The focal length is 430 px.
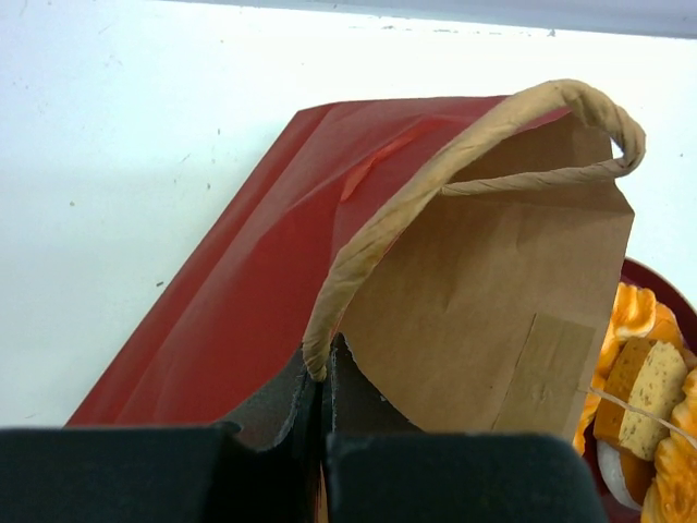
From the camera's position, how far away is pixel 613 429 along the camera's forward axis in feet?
1.24

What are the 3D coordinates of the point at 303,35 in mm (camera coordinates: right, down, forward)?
(-61, -266, 489)

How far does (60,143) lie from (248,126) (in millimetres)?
181

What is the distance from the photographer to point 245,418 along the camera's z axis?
75 mm

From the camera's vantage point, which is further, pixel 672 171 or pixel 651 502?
pixel 672 171

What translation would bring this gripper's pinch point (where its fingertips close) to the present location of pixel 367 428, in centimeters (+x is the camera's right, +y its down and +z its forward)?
(1.0, 0.3, -7.7)

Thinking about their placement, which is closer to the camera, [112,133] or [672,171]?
[112,133]

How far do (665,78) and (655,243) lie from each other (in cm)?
25.0

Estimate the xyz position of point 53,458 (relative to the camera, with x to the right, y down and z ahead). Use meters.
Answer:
(-0.023, 0.014, 0.031)

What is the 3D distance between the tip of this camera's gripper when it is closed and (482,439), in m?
0.12

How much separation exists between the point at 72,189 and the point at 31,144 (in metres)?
0.06

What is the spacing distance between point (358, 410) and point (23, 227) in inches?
17.25

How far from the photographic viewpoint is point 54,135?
16.13 inches

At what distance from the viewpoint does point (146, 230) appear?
408 millimetres

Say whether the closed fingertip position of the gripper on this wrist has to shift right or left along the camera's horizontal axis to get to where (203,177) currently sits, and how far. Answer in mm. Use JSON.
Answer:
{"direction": "left", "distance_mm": 147}

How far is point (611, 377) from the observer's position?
396mm

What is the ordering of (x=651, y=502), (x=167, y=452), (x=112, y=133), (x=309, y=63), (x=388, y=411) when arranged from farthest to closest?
(x=309, y=63) > (x=112, y=133) > (x=651, y=502) > (x=388, y=411) > (x=167, y=452)

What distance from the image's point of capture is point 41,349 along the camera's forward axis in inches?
14.50

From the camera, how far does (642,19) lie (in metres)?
0.59

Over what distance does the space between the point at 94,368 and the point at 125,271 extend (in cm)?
9.0

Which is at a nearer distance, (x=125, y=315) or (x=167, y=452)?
(x=167, y=452)

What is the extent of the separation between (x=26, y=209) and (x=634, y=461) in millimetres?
617

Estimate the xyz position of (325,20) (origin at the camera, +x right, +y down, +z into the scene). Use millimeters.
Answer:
(-36, -290, 500)

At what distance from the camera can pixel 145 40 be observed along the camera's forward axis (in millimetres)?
450

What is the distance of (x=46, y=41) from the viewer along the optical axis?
1.406 ft

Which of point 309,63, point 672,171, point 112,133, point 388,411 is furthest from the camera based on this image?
point 672,171

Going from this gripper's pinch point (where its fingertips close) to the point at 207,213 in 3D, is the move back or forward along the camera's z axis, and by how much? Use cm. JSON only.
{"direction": "forward", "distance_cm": 27.4}
